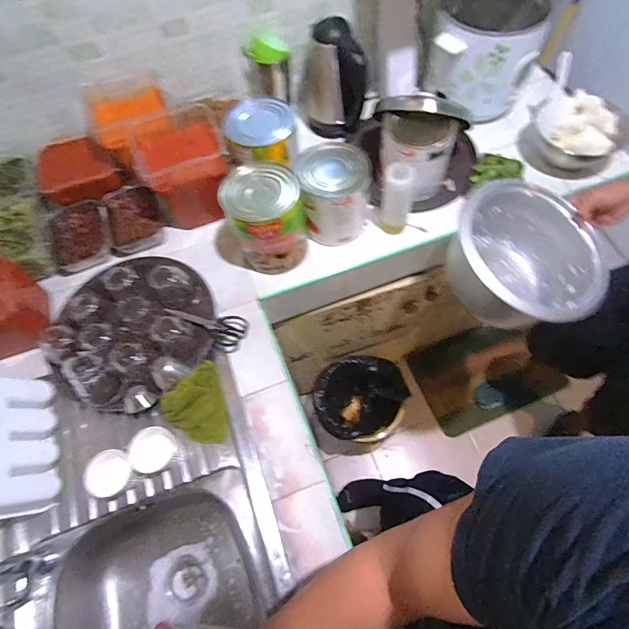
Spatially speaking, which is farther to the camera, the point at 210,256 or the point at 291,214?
the point at 210,256

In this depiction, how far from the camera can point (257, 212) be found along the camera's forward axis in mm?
717

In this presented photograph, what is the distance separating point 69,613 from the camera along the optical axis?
2.045 feet

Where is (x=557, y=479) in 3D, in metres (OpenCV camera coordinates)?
(0.130, 0.088, 0.185)

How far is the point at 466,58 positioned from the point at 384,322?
0.690 m

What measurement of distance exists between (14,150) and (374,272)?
3.154 ft

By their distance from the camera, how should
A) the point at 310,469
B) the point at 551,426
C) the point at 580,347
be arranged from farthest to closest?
the point at 551,426, the point at 580,347, the point at 310,469

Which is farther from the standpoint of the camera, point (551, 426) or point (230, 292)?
point (551, 426)

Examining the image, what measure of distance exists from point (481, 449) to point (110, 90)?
1674 millimetres

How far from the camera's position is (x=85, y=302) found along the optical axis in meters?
0.771

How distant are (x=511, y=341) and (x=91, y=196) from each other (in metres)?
1.446

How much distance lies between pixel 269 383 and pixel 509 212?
58.2cm

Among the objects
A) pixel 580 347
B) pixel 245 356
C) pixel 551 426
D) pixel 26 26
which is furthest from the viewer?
pixel 551 426

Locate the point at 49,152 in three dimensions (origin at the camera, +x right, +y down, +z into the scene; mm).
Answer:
(-650, -395, 969)

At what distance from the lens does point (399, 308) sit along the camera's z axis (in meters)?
1.099

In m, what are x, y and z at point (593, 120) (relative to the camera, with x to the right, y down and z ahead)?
(0.676, -0.466, 0.887)

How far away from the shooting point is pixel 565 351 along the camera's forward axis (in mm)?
995

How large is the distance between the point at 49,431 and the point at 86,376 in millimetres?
123

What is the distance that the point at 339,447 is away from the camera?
1.426m

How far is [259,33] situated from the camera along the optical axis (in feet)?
3.058

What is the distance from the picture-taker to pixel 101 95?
0.944m

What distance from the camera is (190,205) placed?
3.016 ft

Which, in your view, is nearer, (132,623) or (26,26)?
(132,623)
